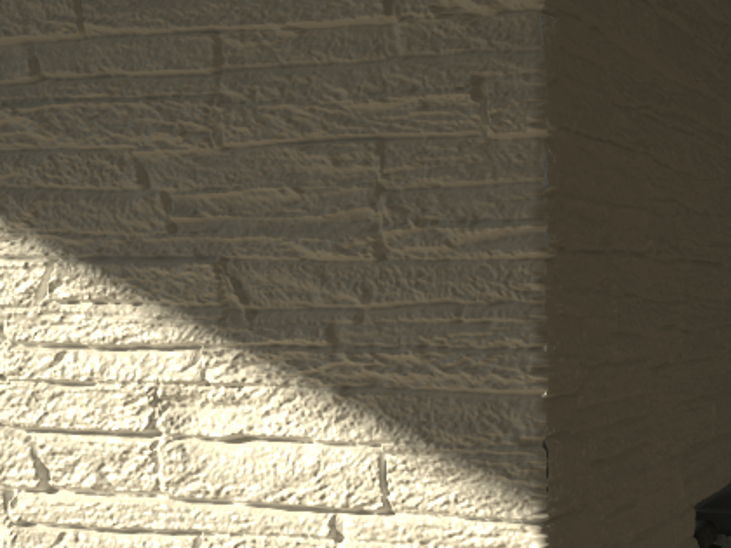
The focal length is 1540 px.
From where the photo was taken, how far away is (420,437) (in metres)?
1.52

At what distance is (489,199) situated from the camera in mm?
1490

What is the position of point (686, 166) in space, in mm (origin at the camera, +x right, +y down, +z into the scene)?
(426, -144, 2029)

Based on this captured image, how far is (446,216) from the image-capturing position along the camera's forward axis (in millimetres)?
1508

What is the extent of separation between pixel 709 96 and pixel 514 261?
0.80 meters

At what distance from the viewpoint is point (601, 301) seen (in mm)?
1631

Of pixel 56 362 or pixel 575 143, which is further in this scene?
pixel 56 362

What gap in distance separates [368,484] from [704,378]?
0.73 m

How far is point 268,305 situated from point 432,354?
19 centimetres

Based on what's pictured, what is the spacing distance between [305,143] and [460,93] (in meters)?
0.18

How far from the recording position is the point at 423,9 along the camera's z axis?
59.7 inches

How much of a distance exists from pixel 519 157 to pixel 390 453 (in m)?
0.32

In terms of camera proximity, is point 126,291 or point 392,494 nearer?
point 392,494

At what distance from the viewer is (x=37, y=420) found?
1.70 meters

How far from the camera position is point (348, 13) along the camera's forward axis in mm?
1549

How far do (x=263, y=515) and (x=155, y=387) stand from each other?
0.59 ft

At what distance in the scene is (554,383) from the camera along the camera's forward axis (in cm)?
148

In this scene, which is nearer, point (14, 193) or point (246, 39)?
point (246, 39)

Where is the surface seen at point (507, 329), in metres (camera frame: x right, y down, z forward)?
(0.14, 0.05, 1.48)

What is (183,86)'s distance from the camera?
1.63 meters

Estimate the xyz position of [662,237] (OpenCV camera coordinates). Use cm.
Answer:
(37, -5, 188)
